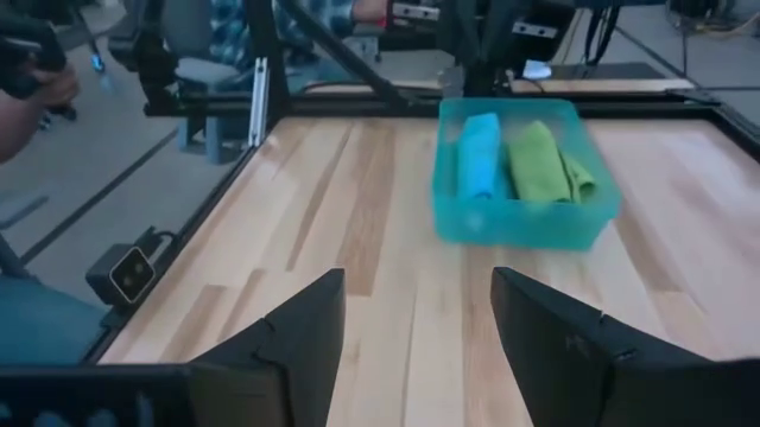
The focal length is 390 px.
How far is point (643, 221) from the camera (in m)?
0.439
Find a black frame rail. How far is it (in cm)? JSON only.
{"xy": [386, 101], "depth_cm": 67.4}
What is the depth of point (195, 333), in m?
0.347
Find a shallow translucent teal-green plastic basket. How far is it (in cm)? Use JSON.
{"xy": [496, 220], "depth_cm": 39.8}
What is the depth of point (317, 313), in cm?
7.5
